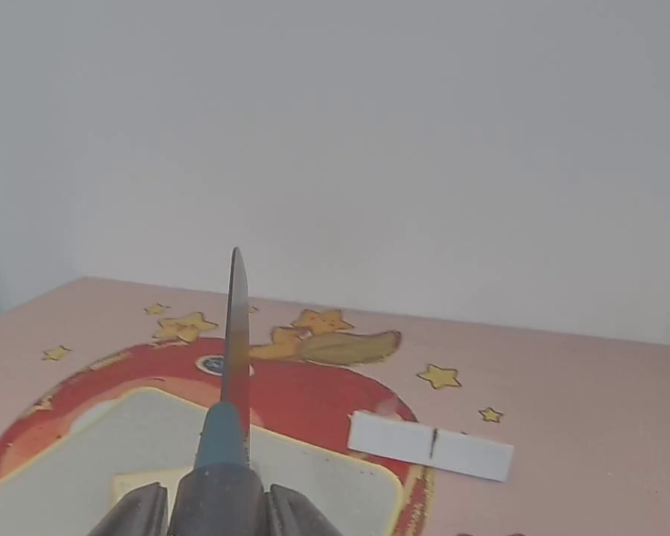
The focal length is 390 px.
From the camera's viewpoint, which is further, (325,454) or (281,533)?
(325,454)

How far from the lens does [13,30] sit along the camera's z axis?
51.0cm

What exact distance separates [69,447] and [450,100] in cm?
50.8

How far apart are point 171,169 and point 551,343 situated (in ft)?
1.81

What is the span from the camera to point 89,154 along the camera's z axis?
0.56 m

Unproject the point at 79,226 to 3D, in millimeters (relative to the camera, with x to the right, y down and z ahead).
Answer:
(-464, -86, 614)

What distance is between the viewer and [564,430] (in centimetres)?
30.4

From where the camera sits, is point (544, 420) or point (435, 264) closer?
point (544, 420)

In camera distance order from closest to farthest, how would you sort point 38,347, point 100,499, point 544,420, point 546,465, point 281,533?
point 281,533 → point 100,499 → point 546,465 → point 544,420 → point 38,347

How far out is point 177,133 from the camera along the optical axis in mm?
511

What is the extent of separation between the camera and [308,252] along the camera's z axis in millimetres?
519

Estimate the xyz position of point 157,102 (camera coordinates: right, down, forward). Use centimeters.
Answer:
(-24.6, -24.9, 50.3)

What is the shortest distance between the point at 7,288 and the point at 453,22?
1.06 meters

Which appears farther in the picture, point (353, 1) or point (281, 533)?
point (353, 1)

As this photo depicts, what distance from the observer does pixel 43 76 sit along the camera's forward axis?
0.53 m

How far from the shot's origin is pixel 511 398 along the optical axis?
0.35 meters

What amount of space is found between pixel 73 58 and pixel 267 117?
0.38m

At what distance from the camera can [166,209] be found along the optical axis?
556 millimetres

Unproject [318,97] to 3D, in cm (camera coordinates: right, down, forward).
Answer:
(-1.3, -20.5, 45.5)

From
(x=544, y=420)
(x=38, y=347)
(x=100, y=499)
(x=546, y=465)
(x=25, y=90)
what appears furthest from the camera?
(x=25, y=90)

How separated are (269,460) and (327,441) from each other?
0.05 meters

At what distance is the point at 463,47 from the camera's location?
1.319 ft

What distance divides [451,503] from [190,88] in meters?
0.55
